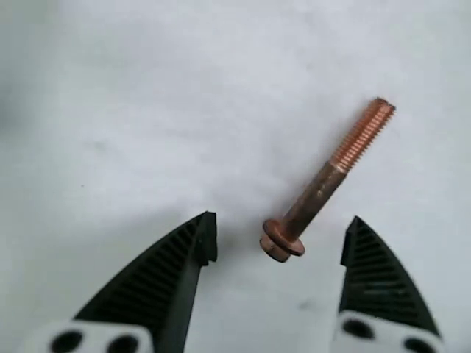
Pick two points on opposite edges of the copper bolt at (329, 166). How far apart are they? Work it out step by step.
True span: about 7.6 cm
Edges: (271, 256), (373, 99)
Span in the image = sqrt((373 - 271)^2 + (256 - 99)^2) = 187 px
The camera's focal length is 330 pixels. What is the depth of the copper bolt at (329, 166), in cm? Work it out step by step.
Distance from the camera = focal length * true span / span in the image = 330 * 7.6 / 187 = 13.4 cm
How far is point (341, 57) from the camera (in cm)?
12.2
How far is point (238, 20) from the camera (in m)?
0.114
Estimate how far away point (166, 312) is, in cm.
8.4
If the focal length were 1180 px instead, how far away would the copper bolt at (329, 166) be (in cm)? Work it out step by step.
Distance from the camera = focal length * true span / span in the image = 1180 * 7.6 / 187 = 48.0 cm
